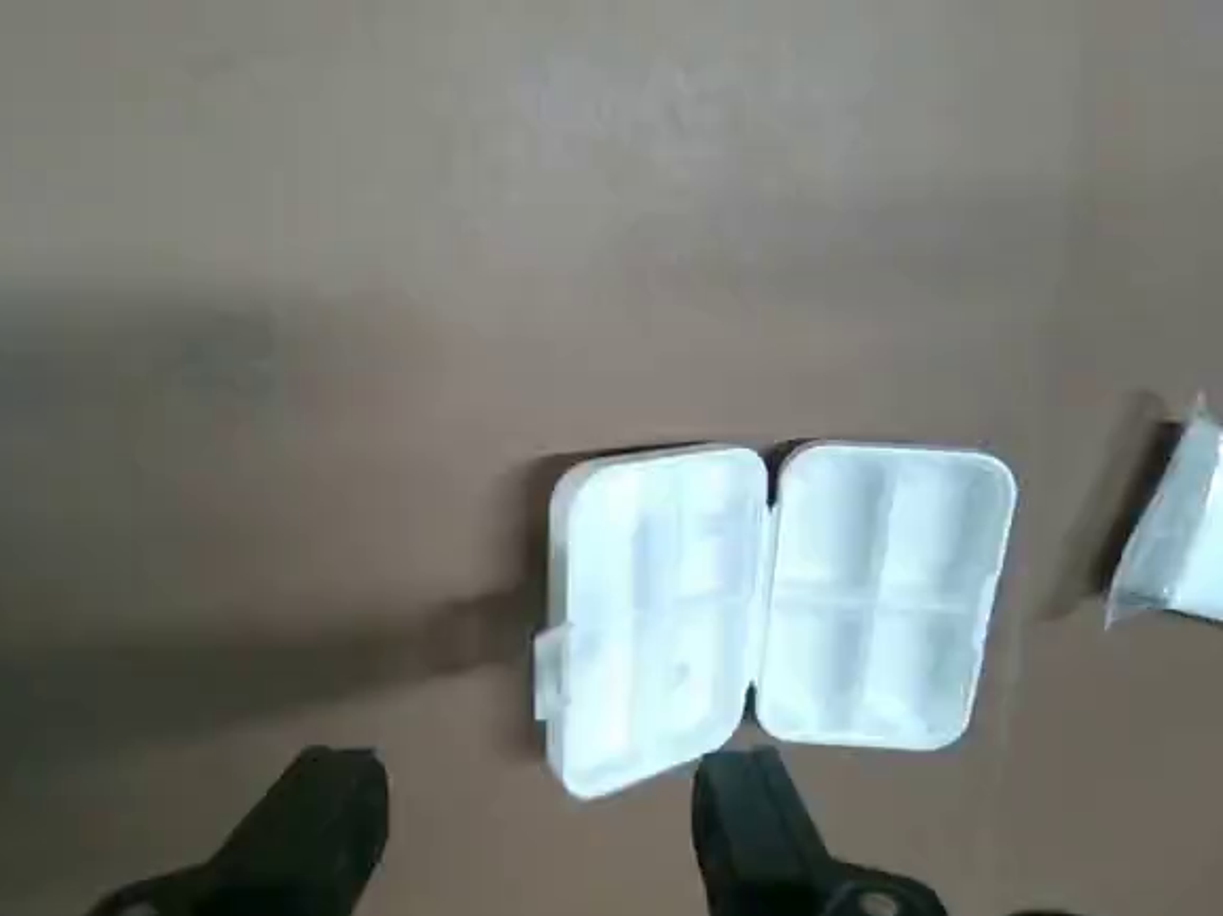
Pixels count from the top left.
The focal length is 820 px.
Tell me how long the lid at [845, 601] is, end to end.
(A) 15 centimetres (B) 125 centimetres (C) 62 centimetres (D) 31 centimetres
(A)
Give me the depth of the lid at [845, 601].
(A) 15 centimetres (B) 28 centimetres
(B)
